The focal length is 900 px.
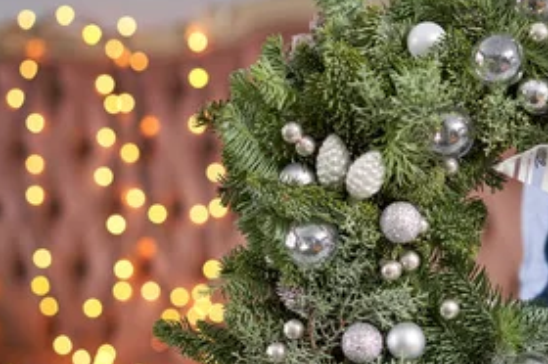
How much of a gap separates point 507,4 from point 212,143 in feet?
4.74

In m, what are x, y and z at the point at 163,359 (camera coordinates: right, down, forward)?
(-0.25, 0.40, 2.05)

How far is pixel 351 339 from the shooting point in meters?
0.63

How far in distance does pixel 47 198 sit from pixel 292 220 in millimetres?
1599

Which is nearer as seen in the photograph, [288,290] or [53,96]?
[288,290]

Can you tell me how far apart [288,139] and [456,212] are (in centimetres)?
14

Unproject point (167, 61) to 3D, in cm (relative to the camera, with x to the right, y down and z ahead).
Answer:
(-24, -27, 209)

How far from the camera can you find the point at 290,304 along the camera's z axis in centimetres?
66

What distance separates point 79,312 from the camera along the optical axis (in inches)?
83.2

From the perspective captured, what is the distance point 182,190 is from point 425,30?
1471 millimetres

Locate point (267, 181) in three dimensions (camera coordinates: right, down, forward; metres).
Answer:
(0.00, 0.00, 0.62)

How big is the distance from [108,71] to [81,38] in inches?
4.4

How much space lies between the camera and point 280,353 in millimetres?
649

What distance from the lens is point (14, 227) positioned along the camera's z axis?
214 centimetres

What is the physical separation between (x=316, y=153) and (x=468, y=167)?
0.12m

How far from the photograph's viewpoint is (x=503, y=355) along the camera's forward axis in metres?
0.62

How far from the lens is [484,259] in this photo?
1810 mm

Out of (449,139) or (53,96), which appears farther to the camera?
(53,96)

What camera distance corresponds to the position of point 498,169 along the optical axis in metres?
0.65

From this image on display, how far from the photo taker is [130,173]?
209cm

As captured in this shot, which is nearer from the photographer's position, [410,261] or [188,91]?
[410,261]
